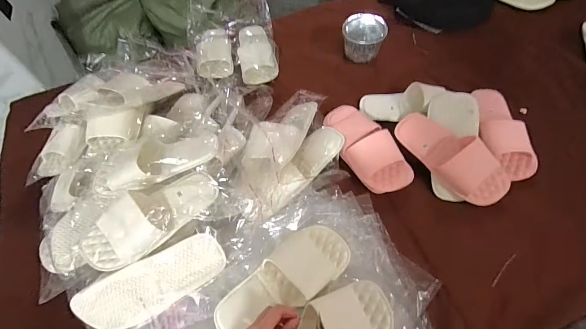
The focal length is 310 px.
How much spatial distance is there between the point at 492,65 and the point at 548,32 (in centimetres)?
20.1

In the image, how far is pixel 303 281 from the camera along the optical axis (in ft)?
1.66

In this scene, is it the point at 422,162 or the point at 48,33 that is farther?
the point at 48,33

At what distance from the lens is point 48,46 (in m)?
1.32

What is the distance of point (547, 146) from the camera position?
660 mm

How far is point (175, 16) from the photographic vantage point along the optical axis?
146.5cm

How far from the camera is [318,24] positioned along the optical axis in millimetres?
891

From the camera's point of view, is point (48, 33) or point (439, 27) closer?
point (439, 27)

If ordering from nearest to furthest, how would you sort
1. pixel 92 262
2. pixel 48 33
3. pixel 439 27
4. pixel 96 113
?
pixel 92 262 < pixel 96 113 < pixel 439 27 < pixel 48 33

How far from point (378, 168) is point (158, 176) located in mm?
422

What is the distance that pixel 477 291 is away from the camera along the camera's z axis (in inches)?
21.45

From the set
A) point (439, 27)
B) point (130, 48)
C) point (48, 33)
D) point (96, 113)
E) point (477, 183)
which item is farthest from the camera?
point (48, 33)

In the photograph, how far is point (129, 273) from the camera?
0.50 metres

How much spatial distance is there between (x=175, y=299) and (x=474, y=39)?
97.2cm

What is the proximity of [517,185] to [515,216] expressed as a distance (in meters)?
0.07

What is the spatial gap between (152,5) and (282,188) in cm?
132.7

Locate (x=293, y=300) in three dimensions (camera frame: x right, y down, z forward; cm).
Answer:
(0.1, 23.1, 53.4)

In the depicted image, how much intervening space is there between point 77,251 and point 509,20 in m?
1.18

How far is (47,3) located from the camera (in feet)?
4.91

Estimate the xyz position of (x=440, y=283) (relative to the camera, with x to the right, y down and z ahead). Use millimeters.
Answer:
(253, 203, 539)

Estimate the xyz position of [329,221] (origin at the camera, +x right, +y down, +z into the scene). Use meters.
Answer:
(0.068, 0.107, 0.589)

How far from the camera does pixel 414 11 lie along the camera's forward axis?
94.3 cm

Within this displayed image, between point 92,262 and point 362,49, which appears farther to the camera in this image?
point 362,49
